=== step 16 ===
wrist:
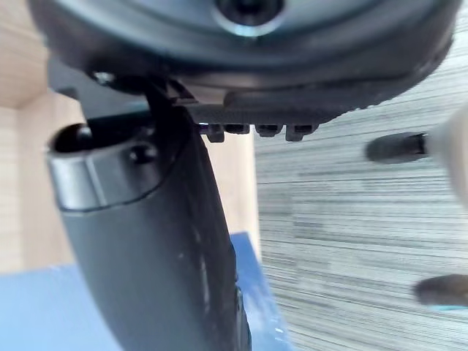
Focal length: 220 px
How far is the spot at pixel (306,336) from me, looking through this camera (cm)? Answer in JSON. {"result_cm": 65.6}
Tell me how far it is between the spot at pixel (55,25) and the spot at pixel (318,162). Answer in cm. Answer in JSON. {"result_cm": 65.3}
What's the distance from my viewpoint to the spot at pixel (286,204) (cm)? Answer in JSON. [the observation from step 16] {"result_cm": 68.9}
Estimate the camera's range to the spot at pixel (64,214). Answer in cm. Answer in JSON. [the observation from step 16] {"result_cm": 5.4}
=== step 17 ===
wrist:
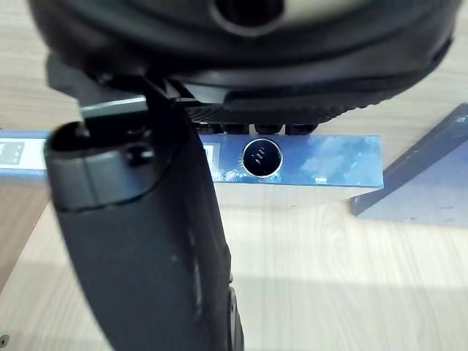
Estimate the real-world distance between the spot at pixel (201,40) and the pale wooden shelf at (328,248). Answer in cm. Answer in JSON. {"result_cm": 32.6}
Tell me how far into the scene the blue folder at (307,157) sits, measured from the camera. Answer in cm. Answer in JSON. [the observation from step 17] {"result_cm": 12.6}
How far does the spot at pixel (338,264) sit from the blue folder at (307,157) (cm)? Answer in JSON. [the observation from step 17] {"result_cm": 24.1}
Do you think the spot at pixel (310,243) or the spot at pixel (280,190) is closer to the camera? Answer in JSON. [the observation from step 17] {"result": "spot at pixel (280,190)"}
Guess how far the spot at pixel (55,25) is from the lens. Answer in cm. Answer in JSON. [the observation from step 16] {"result_cm": 4.2}
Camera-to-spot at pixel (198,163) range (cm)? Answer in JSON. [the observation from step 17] {"result_cm": 6.6}
